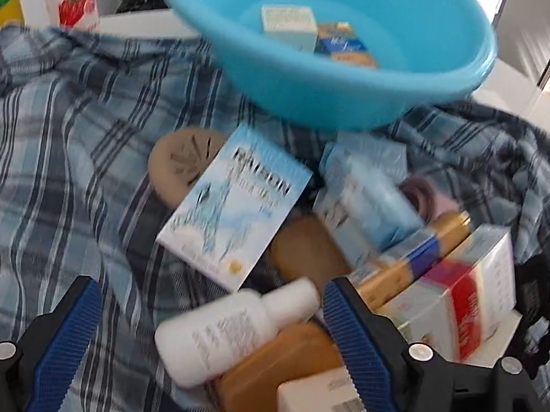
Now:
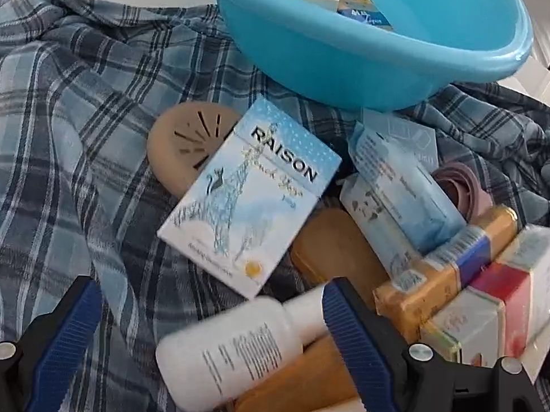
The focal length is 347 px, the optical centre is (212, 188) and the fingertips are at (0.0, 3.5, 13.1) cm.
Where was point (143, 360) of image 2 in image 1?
[145, 342]
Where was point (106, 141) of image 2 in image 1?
[113, 162]
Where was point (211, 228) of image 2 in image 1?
[200, 234]
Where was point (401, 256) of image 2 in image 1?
[364, 255]
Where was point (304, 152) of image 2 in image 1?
[278, 169]
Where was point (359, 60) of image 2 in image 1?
[333, 90]
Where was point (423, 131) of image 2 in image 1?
[393, 148]
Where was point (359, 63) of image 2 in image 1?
[333, 93]
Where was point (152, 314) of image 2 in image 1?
[152, 306]
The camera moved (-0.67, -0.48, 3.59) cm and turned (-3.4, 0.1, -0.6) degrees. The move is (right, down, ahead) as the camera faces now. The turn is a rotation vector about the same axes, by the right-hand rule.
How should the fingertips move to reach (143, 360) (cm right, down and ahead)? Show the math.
In image 1: (145, 342)
Lens distortion: large, but it has little effect on this depth
Without the rotation = (145, 342) rotated by (3.4, -0.1, 0.6) degrees = (145, 317)
Disparity in y = 317 - 360 = -43 px
Pixels from centre = 317 - 188 = 129 px
Depth = (focal length × move down - pixels from centre × move ahead) / disparity = (347 × (-0.48) - 129 × 3.59) / (-43) = (-166.56 - 463.11) / (-43) = -629.67 / (-43) = 14.6 cm
Right of the camera ≈ -3.2 cm
Down from the camera ≈ 8.0 cm
From the fingertips = (right, down, depth) - fingertips = (-3.2, 8.0, 14.6) - (0.0, 3.5, 13.1) = (-3.2, 4.5, 1.5) cm
Between the fingers? no
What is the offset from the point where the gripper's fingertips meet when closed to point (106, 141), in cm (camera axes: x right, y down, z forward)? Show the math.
In image 1: (113, 162)
Lens distortion: small
Without the rotation = (113, 162) rotated by (3.4, -0.1, 0.6) degrees = (112, 140)
Disparity in x = 112 - 106 = 6 px, too small to triangulate
Estimated depth ≈ 20.7 cm
Right of the camera ≈ -6.6 cm
Down from the camera ≈ -2.9 cm
From the fingertips = (right, down, depth) - fingertips = (-6.6, -2.9, 20.7) - (0.0, 3.5, 13.1) = (-6.6, -6.4, 7.6) cm
Between the fingers? no
